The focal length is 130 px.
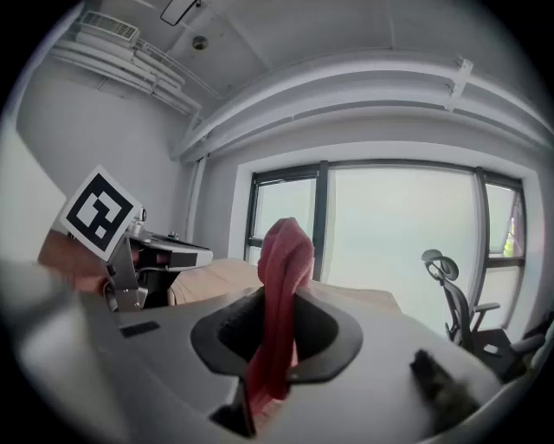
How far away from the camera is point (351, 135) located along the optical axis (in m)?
0.834

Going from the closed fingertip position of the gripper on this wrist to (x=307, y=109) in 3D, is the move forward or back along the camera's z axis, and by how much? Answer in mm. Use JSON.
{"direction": "forward", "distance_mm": 693}

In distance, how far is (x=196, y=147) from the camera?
1.502 meters

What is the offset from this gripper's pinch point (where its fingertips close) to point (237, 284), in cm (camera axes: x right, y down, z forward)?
(-21.8, 31.2, 58.8)

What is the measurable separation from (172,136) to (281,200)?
2.060m

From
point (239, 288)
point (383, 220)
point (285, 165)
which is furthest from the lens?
point (285, 165)

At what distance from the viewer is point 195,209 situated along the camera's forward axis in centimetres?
160.6

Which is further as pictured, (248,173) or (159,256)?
(248,173)

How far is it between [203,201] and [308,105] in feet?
5.675

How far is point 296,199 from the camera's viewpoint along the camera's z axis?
144.4 cm

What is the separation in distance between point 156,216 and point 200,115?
170.9 cm

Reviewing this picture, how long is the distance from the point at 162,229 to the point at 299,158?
2.049m

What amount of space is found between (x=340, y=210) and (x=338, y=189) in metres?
0.213

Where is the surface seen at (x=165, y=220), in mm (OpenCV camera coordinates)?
(-1614, -3, 1565)

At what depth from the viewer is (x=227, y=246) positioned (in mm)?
1421

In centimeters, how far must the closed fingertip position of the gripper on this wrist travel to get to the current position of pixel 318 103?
114.2

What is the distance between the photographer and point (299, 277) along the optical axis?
9.2 centimetres

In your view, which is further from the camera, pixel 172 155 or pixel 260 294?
pixel 172 155

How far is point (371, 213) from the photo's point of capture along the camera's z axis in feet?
3.344

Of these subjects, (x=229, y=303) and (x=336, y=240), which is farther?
(x=336, y=240)

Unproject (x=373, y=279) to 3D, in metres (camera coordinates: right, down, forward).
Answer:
(0.860, 0.521, 0.941)

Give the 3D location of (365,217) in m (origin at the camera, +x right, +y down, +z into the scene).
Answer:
(0.809, -0.033, 1.047)

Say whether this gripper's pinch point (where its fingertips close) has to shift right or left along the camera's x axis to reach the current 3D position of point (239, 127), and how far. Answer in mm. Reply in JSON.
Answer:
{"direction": "left", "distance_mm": 340}

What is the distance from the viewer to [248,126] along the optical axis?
1.028m

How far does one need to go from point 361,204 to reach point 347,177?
302 mm

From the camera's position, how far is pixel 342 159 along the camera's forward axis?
112.4cm

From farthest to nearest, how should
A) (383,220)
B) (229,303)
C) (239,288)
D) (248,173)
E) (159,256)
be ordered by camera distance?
1. (248,173)
2. (383,220)
3. (239,288)
4. (159,256)
5. (229,303)
